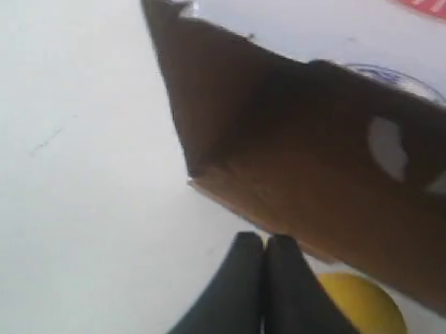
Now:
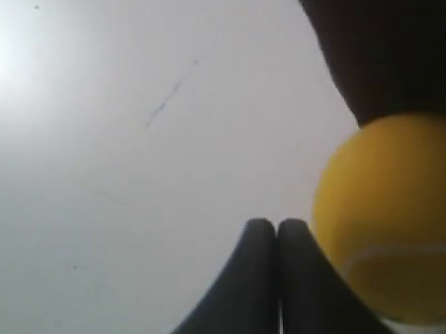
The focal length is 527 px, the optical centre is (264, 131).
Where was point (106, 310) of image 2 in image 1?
[4, 280]
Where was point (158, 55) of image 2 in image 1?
[45, 112]
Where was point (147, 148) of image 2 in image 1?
[36, 175]
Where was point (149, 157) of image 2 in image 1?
[37, 181]
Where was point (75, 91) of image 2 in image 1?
out of view
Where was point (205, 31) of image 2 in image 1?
[82, 98]
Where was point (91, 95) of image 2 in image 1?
out of view
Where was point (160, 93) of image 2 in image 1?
[46, 138]
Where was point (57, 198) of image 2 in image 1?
out of view
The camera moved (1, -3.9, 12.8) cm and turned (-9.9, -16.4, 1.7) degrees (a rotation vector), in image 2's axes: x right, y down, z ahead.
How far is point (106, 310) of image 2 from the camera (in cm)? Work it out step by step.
Match in image 1: (4, 280)
Lens distortion: small
Without the rotation = (4, 280) rotated by (9.9, 16.4, -1.7) degrees = (180, 181)
Parallax in y = 181 - 310 = -129 px
Pixels from centre = 181 - 131 = 50 px
Depth = (focal length · move down - pixels from centre · move ahead) / parallax = (527 · (-3.9) - 50 · 12.8) / (-129) = (-2055.3 - 640) / (-129) = -2695.3 / (-129) = 20.9 cm
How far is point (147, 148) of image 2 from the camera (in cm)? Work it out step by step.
Match in image 1: (36, 175)
Lens distortion: small
Without the rotation = (36, 175) rotated by (9.9, 16.4, -1.7) degrees = (200, 87)
Parallax in y = 87 - 148 = -61 px
Pixels from centre = 87 - 131 = -44 px
Depth = (focal length · move down - pixels from centre · move ahead) / parallax = (527 · (-3.9) - (-44) · 12.8) / (-61) = (-2055.3 - (-563.2)) / (-61) = -1492.1 / (-61) = 24.5 cm
